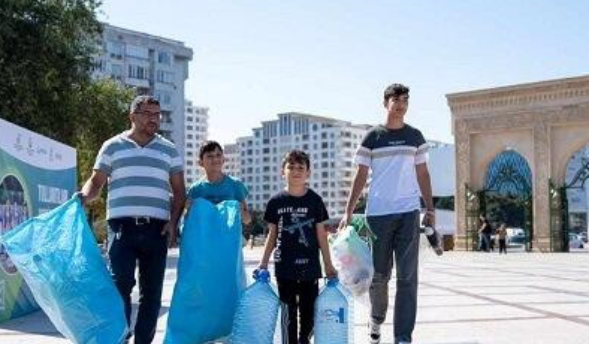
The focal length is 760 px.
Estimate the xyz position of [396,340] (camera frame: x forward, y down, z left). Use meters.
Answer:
(5.04, 1.13, -0.69)

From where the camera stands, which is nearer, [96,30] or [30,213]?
[30,213]

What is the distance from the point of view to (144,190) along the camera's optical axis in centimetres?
491

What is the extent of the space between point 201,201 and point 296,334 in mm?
1076

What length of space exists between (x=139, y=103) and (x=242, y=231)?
106cm

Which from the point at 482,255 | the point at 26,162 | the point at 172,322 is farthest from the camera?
the point at 482,255

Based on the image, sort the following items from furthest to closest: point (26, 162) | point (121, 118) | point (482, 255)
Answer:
point (121, 118) > point (482, 255) > point (26, 162)

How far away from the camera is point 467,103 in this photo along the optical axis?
1101 inches

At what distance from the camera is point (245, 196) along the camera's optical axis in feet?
17.4

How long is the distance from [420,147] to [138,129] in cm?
193

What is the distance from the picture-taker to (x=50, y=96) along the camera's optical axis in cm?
2469

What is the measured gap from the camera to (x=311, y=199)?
4.78m

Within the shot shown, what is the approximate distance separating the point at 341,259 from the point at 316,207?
37.5 inches

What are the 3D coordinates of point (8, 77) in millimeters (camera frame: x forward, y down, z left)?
(23993, -2892, 8739)

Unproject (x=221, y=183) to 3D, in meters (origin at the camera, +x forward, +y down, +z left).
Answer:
(5.24, 0.08, 0.49)

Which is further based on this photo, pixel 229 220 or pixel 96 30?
pixel 96 30

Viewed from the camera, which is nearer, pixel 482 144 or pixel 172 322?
pixel 172 322

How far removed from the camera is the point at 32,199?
837 cm

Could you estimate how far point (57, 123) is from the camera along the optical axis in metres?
25.2

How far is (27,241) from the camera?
476 centimetres

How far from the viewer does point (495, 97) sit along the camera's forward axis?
27.1 m

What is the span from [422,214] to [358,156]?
0.64 meters

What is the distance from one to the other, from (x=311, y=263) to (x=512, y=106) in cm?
2348
